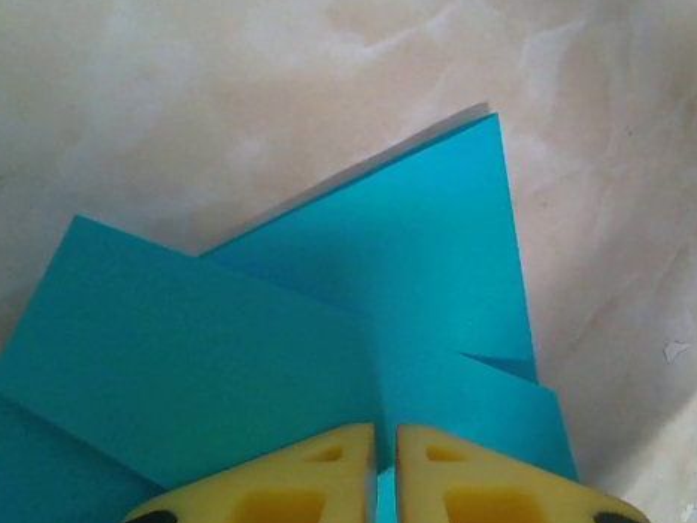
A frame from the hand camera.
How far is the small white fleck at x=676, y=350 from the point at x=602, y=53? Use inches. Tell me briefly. Between the small white fleck at x=676, y=350 and the point at x=602, y=53, the distance is 3.7 inches.
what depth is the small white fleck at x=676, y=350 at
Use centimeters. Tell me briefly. The camera sees the small white fleck at x=676, y=350 at a depth of 16.5 centimeters.
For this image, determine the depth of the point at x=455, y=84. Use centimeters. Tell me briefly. The point at x=455, y=84 sits 9.2 centimeters from the camera.
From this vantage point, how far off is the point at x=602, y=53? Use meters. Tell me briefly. The point at x=602, y=53 has a depth from the camera of 0.115 meters.
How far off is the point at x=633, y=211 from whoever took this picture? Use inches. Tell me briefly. Looking through the camera, the point at x=633, y=211 is about 5.3 inches away.
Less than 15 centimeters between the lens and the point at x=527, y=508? yes
